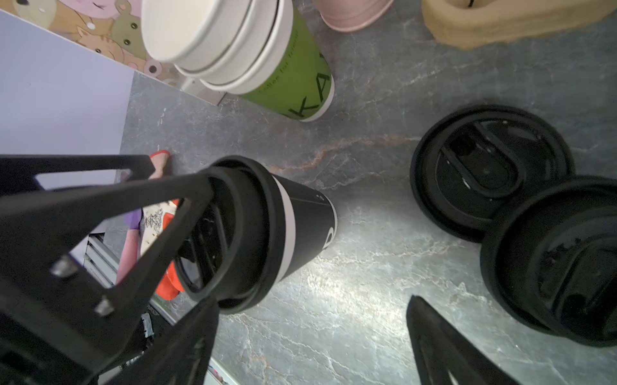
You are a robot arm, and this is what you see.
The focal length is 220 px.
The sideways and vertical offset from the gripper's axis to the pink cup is 3.2 cm to the right and 13.3 cm up.
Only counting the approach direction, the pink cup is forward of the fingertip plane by 19.0 cm.
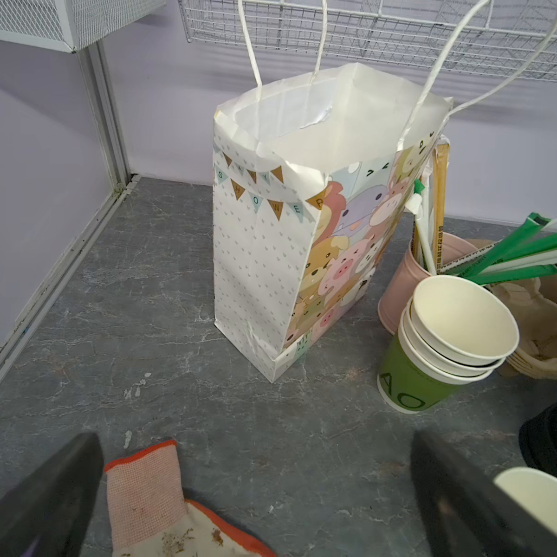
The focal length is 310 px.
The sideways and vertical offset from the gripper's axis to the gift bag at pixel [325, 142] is 9.7 cm to the right and 5.0 cm up.
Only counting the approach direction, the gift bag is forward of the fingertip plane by 35.5 cm.
